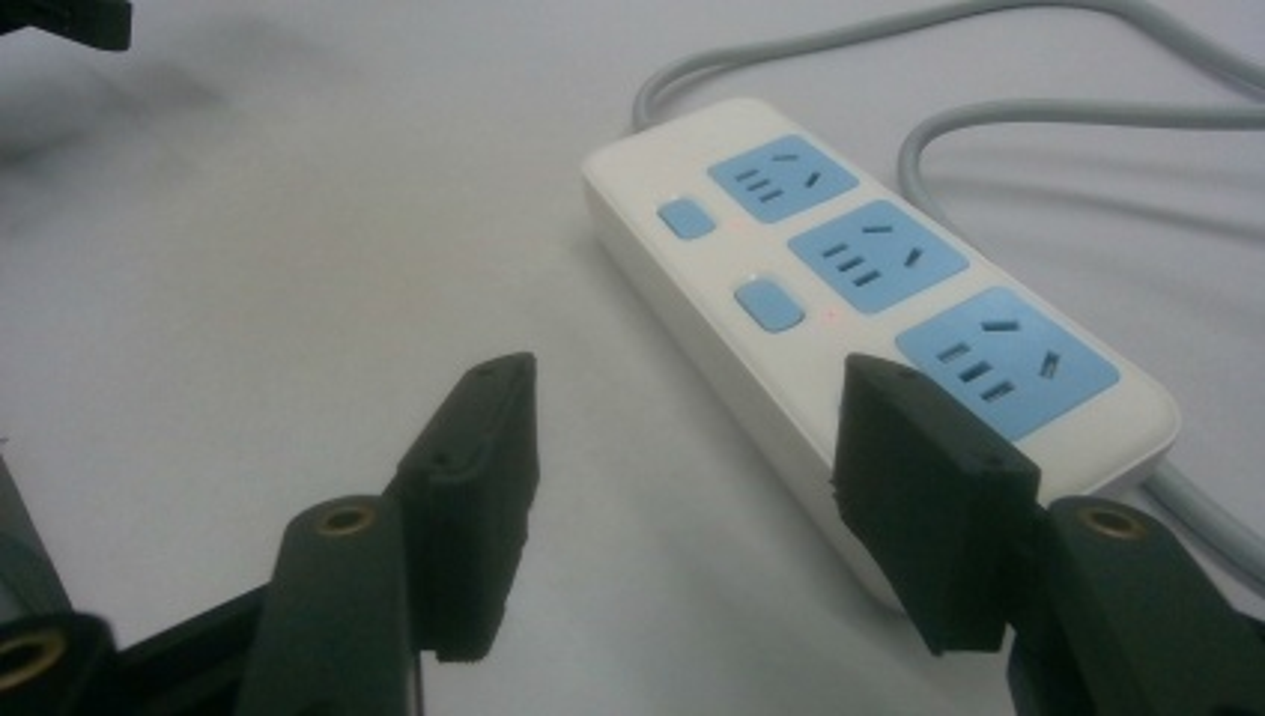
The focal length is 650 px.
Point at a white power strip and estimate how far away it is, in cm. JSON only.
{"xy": [792, 269], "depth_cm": 16.8}
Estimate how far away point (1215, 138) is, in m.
0.226
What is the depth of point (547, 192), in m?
0.254
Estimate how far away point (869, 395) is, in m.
0.088
